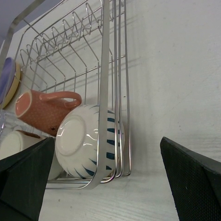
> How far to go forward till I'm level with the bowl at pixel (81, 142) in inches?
It's 1.3 inches.
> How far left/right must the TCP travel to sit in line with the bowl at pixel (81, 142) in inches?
1.2 inches left, roughly.
